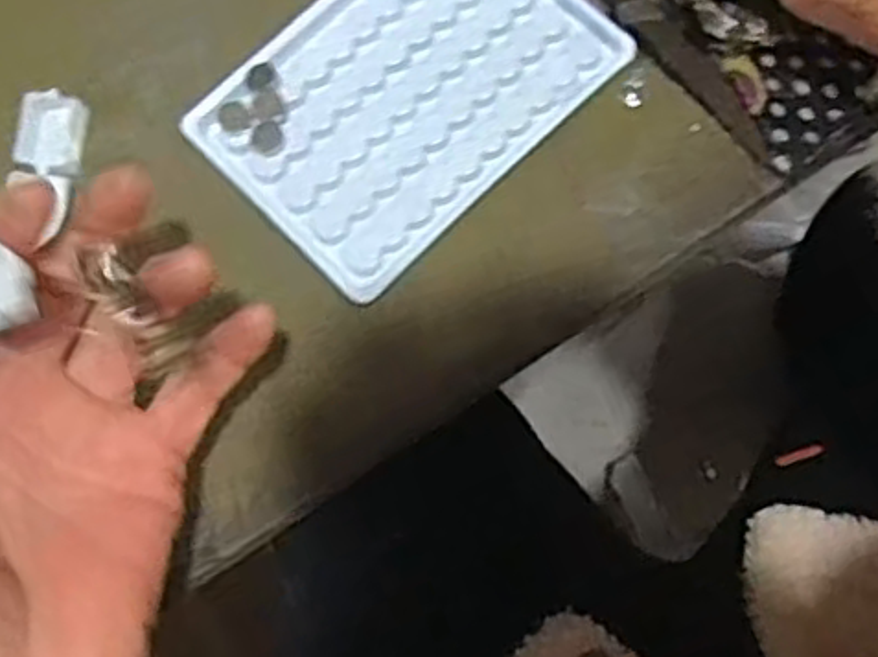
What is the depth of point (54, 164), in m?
0.36
